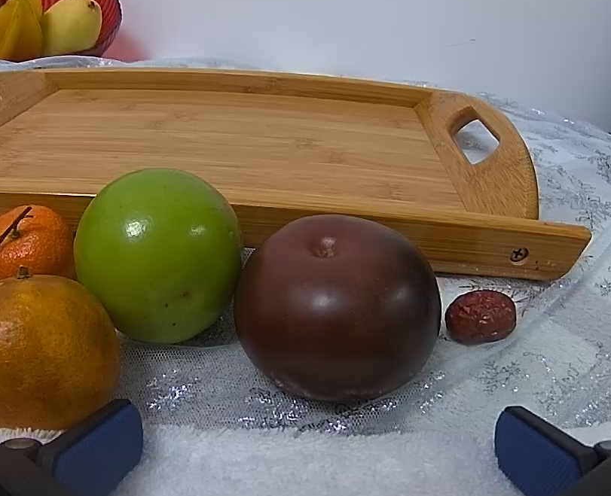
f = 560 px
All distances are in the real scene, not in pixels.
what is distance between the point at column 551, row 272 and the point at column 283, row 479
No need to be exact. 0.15 m
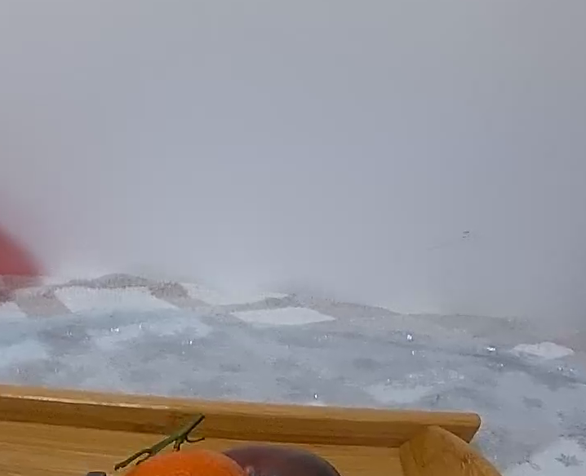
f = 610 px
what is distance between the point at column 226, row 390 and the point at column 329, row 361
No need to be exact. 0.09 m
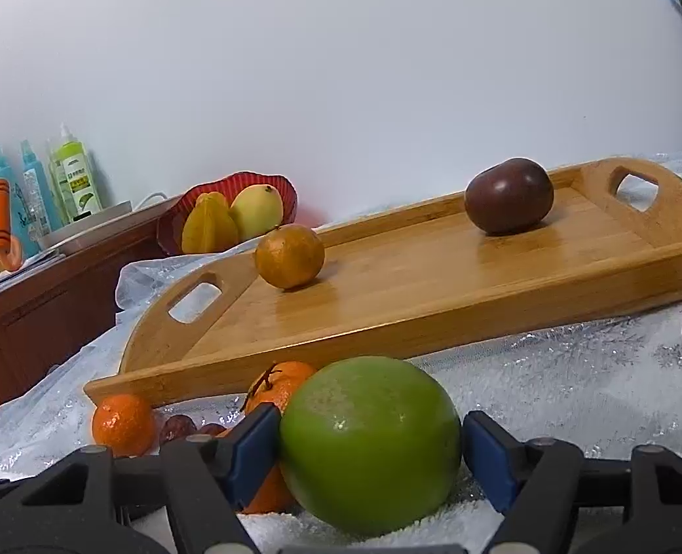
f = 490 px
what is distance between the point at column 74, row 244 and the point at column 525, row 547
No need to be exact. 0.69 m
